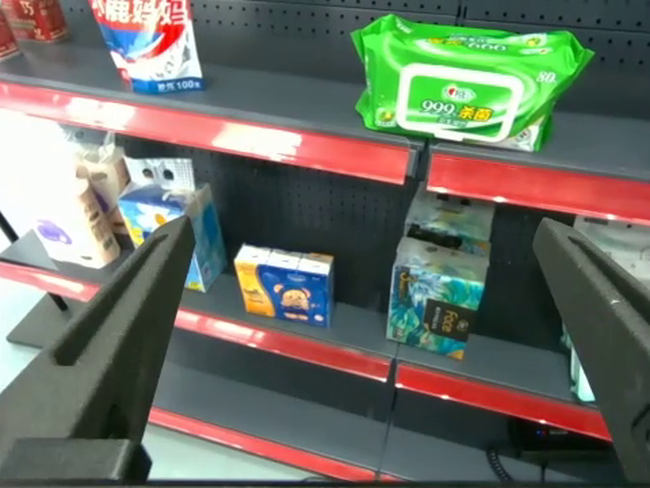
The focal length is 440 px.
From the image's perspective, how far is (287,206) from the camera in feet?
3.089

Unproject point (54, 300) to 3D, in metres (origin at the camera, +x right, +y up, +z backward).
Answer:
(-0.796, -0.167, -1.326)

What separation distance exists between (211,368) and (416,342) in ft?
1.888

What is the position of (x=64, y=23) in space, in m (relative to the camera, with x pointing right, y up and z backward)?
(-0.425, 0.360, -0.738)

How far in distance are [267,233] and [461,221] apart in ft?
1.488

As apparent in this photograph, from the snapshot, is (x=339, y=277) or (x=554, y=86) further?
(x=339, y=277)

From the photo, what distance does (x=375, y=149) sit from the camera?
0.484 m

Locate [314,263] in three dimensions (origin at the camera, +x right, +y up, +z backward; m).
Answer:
(-0.014, -0.031, -0.698)

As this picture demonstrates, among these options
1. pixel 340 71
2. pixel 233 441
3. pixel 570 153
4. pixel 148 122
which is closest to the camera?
pixel 570 153

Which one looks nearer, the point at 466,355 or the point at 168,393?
the point at 466,355

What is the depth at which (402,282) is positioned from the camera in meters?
0.651

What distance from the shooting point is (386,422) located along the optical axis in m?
0.995

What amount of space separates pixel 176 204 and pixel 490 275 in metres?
0.590

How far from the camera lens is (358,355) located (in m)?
0.734

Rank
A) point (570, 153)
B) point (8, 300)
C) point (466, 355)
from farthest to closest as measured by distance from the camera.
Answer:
point (8, 300) > point (466, 355) > point (570, 153)

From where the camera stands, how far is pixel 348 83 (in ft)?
1.943

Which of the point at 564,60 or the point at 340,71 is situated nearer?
the point at 564,60

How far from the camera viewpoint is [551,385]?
0.688 meters

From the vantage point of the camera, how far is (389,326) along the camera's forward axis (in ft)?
2.389

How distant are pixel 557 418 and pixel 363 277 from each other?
0.395m

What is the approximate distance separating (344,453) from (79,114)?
0.800 metres

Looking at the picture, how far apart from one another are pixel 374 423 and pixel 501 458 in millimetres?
279

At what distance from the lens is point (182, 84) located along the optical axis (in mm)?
571
